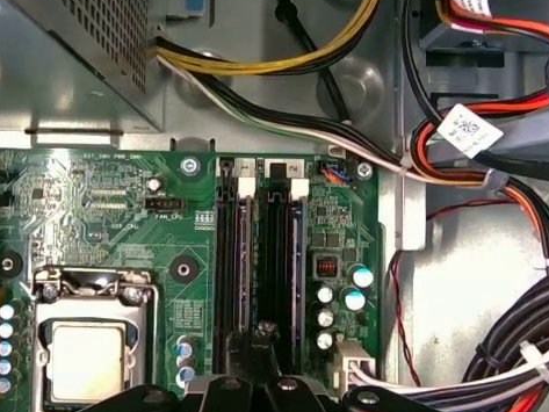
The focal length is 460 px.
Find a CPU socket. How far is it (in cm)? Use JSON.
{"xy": [94, 316], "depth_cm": 18.6}
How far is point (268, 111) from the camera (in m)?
0.19
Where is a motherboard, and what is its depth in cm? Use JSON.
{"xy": [29, 284], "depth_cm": 19.3}
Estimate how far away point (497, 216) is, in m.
0.20
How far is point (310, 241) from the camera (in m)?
0.19
